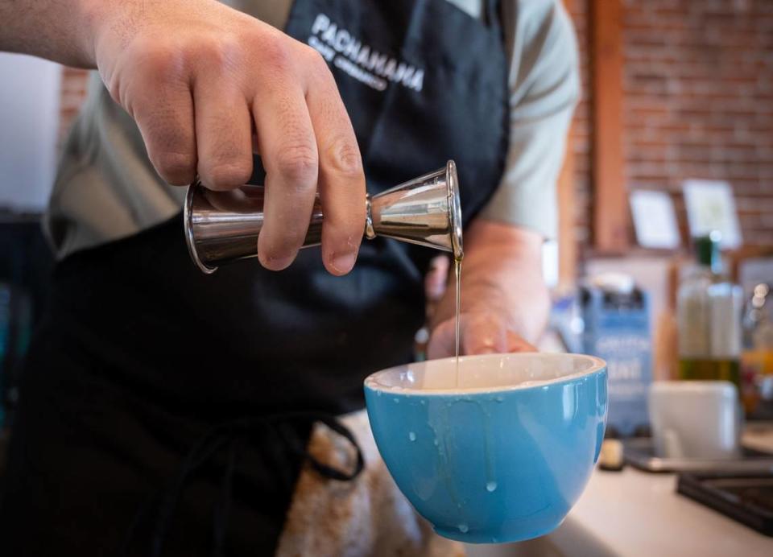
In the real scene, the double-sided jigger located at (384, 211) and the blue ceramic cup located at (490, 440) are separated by 12 cm, point to point.
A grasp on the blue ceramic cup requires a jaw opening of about 10 cm.
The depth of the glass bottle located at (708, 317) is 97 cm.
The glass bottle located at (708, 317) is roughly 6 cm across.
